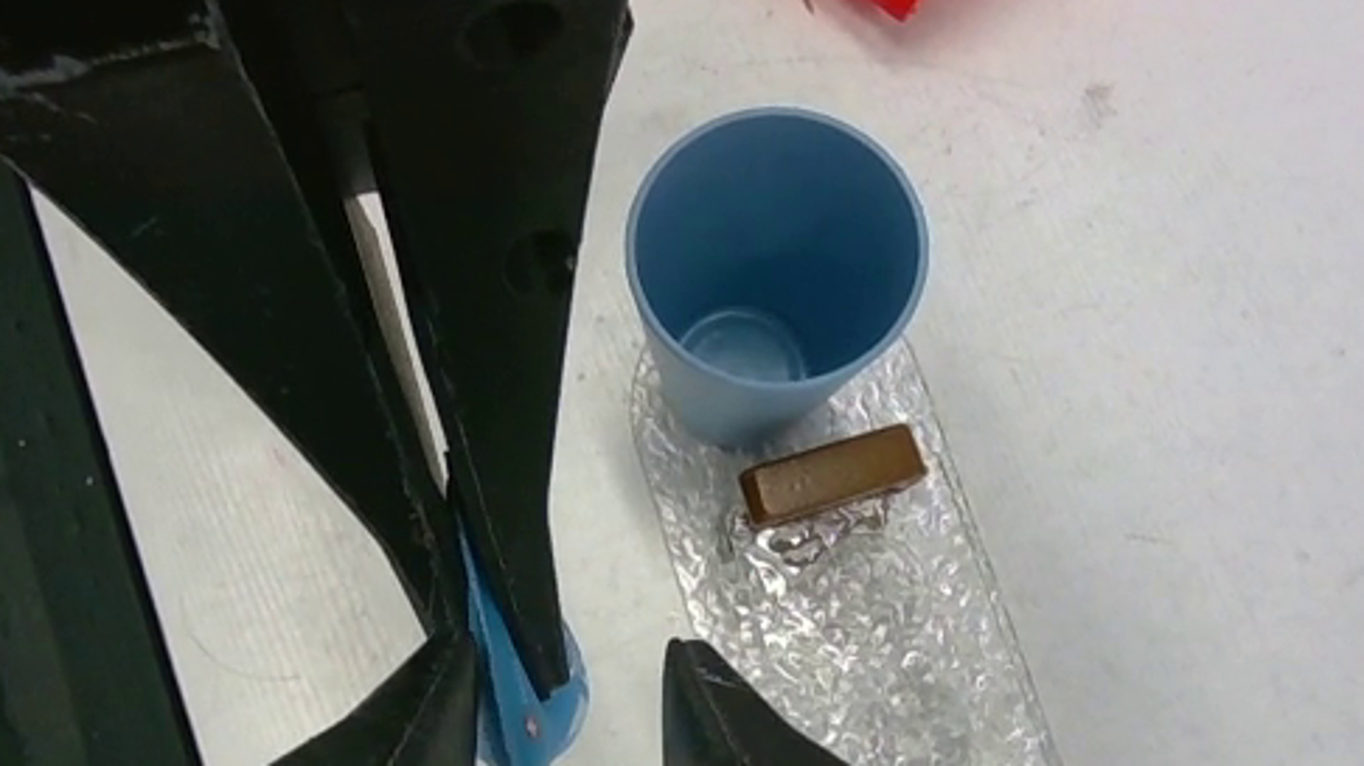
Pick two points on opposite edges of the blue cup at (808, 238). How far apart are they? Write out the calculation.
Actual size ≈ 8.9 cm
Opposite edges: (645, 336), (908, 179)
Apparent size = √((908 - 645)² + (336 - 179)²) = 306 px
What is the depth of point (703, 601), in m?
0.432
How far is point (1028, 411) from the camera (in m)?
0.439
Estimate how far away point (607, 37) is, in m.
0.090
